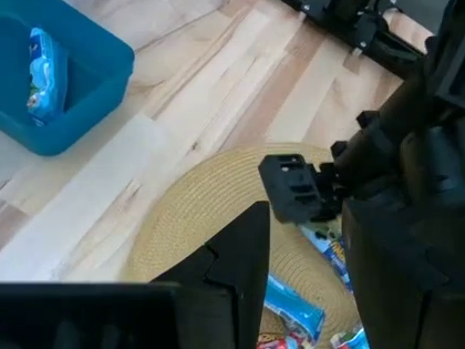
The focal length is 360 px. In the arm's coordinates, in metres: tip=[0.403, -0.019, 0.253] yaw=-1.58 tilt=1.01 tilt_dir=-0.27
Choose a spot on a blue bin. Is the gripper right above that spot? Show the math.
Blue bin: pixel (1, 6)
Where the gripper would land: (172, 336)
Gap right in the picture ≈ -0.238 m
Gap up in the picture ≈ 0.303 m
Picture right, in the arm's axes = (cos(yaw), sin(yaw)) = (cos(-1.58), sin(-1.58)) = (-0.009, -1.000)
Picture up, in the arm's axes = (-sin(yaw), cos(yaw)) = (1.000, -0.009)
Move = gap right · picture right + gap up · picture up = -0.238 · (-0.009, -1.000) + 0.303 · (1.000, -0.009) = (0.305, 0.235) m
Goal = tip + move = (0.403, -0.019) + (0.305, 0.235) = (0.708, 0.216) m
Length of the move = √(0.305² + 0.235²) = 0.385 m
Lined up (within 0.02 m)? 0.385 ≥ 0.02, so no
